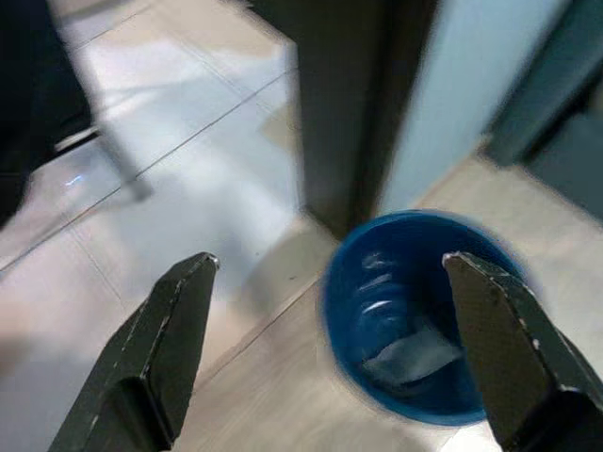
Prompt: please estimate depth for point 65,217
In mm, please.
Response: 922

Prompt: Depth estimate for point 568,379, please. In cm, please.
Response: 6.5

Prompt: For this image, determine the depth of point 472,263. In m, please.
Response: 0.099

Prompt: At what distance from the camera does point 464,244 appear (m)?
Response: 0.600

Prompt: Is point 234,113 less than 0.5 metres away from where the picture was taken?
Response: no

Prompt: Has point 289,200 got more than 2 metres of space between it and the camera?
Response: no

